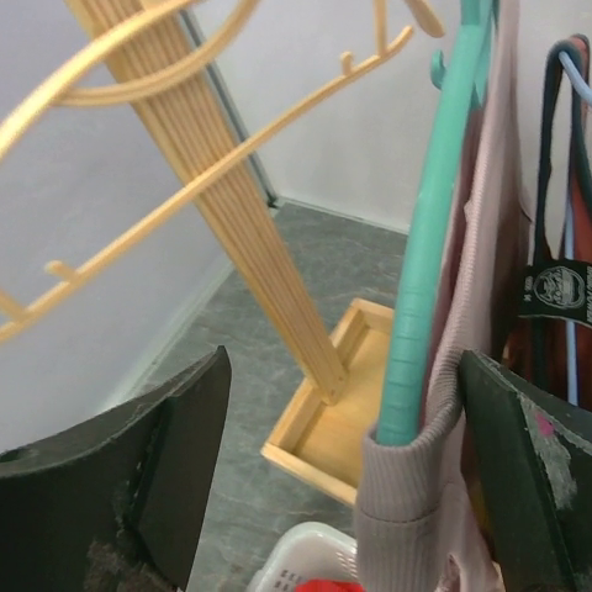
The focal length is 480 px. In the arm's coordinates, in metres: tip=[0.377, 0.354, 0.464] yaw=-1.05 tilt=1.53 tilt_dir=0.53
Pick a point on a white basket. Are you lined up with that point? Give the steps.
White basket: at (312, 551)
Where the gripper would land if it went straight down: (437, 575)
Gap right in the image ≈ -0.111 m
Gap up in the image ≈ 0.012 m
Image right, in the arm's axes = (cos(yaw), sin(yaw)) = (cos(-1.05), sin(-1.05)) = (0.498, -0.867)
Image up, in the arm's axes = (-sin(yaw), cos(yaw)) = (0.867, 0.498)
Move = gap right × image right + gap up × image up = -0.111 × (0.498, -0.867) + 0.012 × (0.867, 0.498) = (-0.045, 0.102) m
New position = tip + move = (0.377, 0.354) + (-0.045, 0.102) = (0.332, 0.456) m
Distance to move = √((-0.045)² + 0.102²) = 0.111 m
Lined up (within 0.02 m)? 0.111 ≥ 0.02, so no
